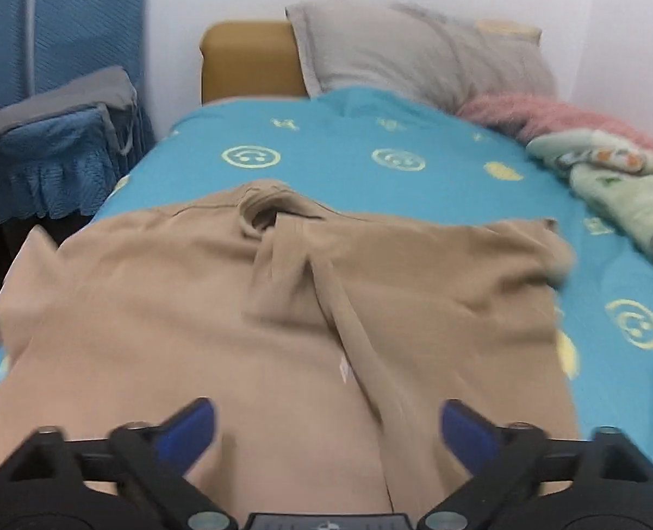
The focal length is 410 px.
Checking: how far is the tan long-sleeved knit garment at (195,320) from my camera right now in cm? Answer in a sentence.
It's roughly 23.6 centimetres from the lens.

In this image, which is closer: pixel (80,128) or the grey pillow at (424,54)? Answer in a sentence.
That's pixel (80,128).

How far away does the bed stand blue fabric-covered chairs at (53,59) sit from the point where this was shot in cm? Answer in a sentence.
It's 85.6 centimetres away.

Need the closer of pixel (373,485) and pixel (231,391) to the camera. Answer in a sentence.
The nearer one is pixel (373,485).

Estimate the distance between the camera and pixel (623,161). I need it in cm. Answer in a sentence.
It's about 52.4 centimetres away.

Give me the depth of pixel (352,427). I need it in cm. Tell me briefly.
About 19.4 centimetres.

